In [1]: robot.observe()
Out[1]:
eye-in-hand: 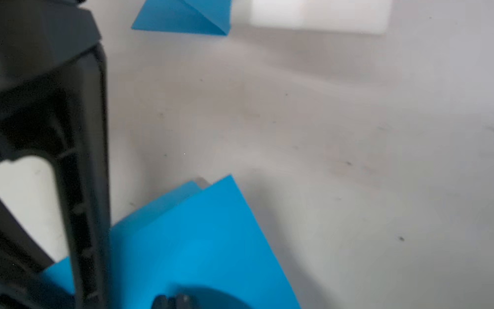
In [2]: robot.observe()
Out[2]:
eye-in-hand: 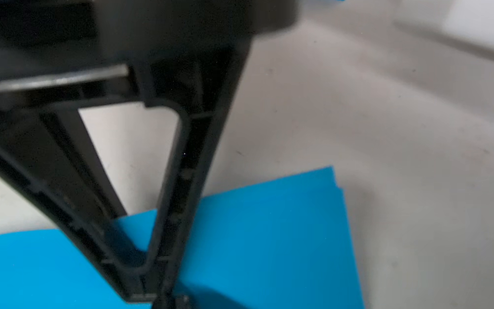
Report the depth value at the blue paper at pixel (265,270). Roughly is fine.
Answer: ~0.11 m
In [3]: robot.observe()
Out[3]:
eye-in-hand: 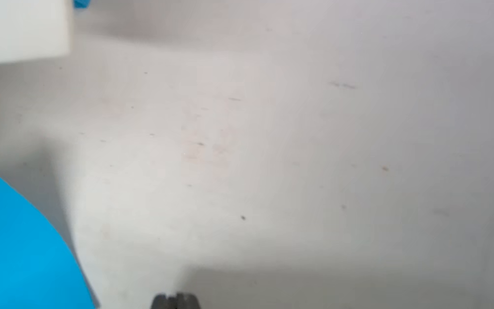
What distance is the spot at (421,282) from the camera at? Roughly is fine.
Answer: ~0.11 m
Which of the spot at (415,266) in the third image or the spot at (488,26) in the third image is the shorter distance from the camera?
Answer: the spot at (415,266) in the third image
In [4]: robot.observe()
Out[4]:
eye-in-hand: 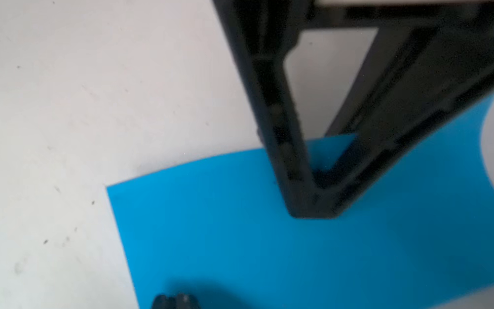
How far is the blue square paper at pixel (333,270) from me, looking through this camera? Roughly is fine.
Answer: ~0.12 m
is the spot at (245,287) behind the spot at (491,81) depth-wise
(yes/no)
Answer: yes
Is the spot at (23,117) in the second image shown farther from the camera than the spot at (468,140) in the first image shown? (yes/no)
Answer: no
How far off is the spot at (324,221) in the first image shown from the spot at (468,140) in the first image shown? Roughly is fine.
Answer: ~0.06 m
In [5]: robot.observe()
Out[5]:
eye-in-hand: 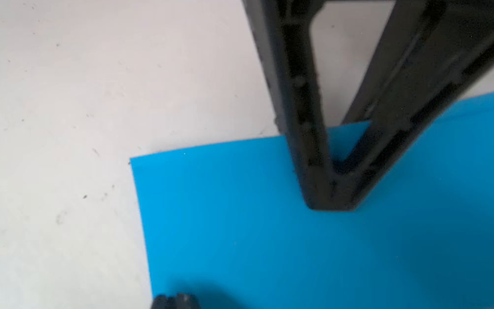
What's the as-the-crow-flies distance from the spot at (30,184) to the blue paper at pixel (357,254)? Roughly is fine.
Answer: ~0.11 m
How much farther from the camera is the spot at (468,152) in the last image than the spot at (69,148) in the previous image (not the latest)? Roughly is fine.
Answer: 0.02 m
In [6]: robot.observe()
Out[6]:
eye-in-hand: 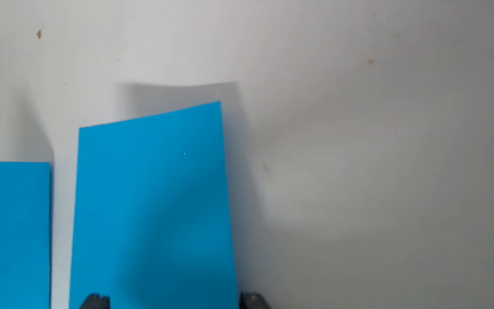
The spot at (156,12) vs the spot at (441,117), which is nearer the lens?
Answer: the spot at (441,117)
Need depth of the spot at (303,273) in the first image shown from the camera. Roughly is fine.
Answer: ~0.12 m
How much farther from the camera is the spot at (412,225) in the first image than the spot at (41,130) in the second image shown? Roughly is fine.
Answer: 0.05 m
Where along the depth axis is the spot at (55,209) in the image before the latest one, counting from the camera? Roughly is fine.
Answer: ~0.11 m
